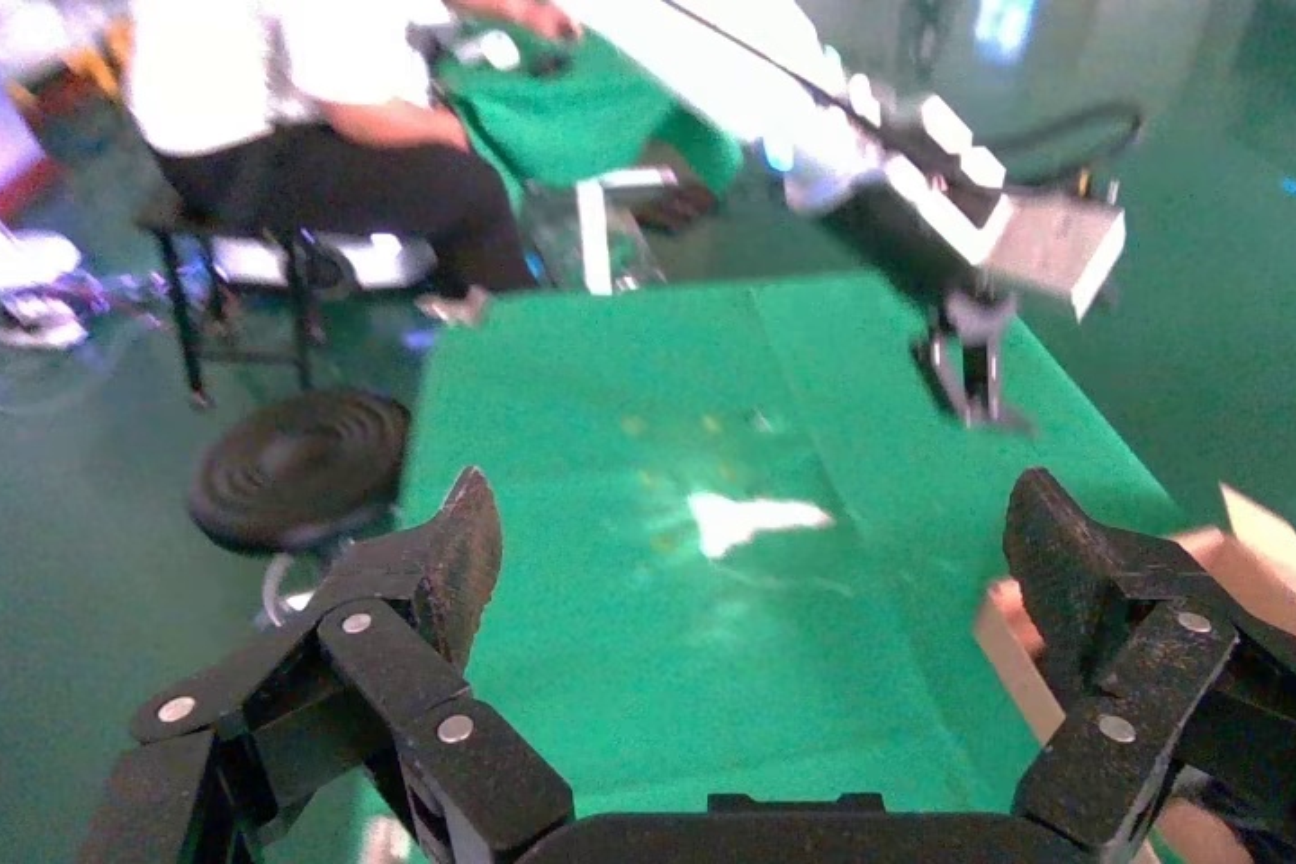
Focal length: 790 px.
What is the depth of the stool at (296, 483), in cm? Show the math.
True size ≈ 29.7 cm
Opposite edges: (229, 548), (384, 400)
Size in pixels = sqrt((384 - 229)^2 + (548 - 400)^2) = 214 px
Depth = focal length * true size / size in pixels = 790 * 29.7 / 214 = 109.6 cm
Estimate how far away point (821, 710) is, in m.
0.483
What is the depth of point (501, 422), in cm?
68.8
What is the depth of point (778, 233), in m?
2.337
